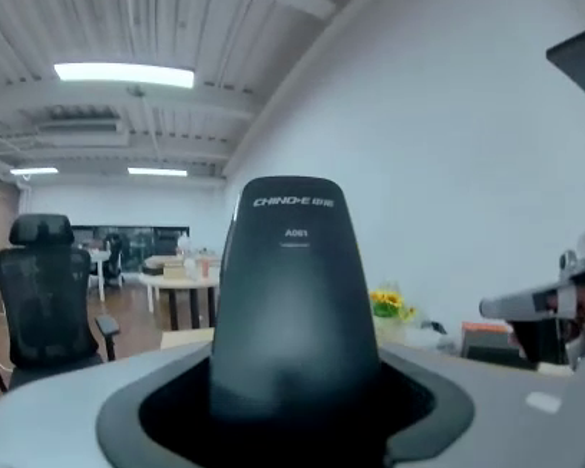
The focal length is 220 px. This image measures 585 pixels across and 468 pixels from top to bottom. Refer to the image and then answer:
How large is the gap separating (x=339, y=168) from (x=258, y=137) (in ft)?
5.982

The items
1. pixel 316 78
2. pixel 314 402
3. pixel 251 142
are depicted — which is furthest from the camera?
pixel 251 142

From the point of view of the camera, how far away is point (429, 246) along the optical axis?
81.6 centimetres

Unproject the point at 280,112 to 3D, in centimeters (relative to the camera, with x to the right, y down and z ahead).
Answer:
(-13.2, -133.4, 220.8)

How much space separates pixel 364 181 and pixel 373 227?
0.268 meters

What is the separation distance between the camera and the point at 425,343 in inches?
22.63

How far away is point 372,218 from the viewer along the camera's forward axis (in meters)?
1.118

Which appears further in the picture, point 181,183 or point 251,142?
point 181,183

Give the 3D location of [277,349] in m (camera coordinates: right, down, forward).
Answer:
(-0.006, 0.046, 0.079)

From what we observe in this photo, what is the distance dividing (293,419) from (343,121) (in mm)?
1528

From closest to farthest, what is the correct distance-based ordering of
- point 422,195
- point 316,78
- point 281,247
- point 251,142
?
1. point 281,247
2. point 422,195
3. point 316,78
4. point 251,142

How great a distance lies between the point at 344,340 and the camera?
0.268 ft

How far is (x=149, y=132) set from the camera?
336.1 centimetres

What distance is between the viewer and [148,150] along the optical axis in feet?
11.462

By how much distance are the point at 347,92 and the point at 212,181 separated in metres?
3.751

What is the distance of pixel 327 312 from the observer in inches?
3.46

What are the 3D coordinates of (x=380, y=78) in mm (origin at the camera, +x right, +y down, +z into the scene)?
(485, -864, 1008)

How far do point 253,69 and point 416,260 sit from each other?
261.0cm

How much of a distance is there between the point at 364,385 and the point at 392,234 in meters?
1.029

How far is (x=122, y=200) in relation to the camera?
145.65 inches

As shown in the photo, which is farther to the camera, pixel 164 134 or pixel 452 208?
pixel 164 134

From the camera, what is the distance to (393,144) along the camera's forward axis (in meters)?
0.979
